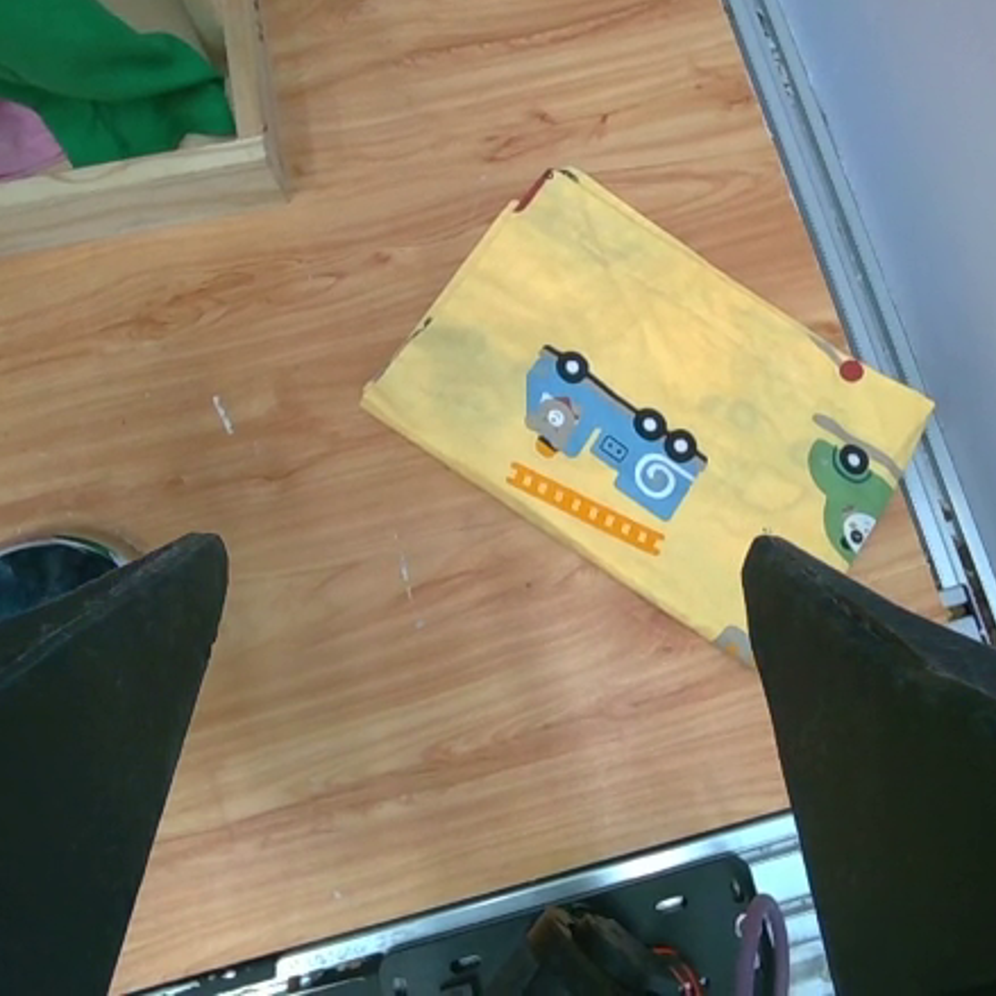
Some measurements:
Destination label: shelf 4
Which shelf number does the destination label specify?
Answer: The destination label specifies shelf 4.
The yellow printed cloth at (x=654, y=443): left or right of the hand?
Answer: The yellow printed cloth at (x=654, y=443) is positioned to the gripper's right.
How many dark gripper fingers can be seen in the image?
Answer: There are two dark gripper fingers in the image.
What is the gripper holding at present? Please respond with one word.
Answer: Nothing
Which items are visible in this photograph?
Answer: The photograph shows a folded yellow printed cloth, a wooden box containing green and pink fabric, part of a round metal-rimmed object, and a wood-grain tabletop with metal rails.
